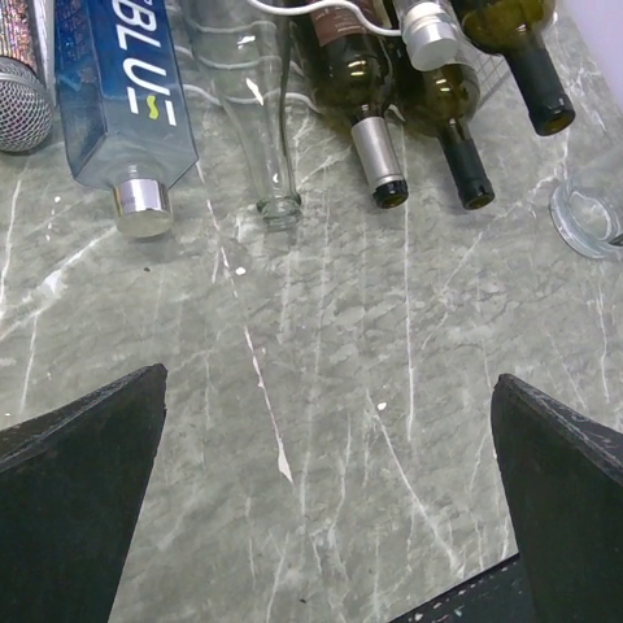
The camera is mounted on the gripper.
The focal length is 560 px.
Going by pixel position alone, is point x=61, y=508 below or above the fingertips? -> In the image, point x=61, y=508 is below the fingertips.
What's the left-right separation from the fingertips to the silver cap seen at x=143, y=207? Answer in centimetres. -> 11.7 cm left or so.
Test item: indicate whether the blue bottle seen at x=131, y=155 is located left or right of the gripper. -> Left, I think.
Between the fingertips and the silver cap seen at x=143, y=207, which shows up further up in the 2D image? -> In the 2D image, the silver cap seen at x=143, y=207 appears further up.
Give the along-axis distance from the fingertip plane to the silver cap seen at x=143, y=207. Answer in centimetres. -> Roughly 17.4 cm.
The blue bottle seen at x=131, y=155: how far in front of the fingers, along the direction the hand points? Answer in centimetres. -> Something like 19.7 cm.
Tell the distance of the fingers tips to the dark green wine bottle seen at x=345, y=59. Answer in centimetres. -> Close to 36.6 cm.
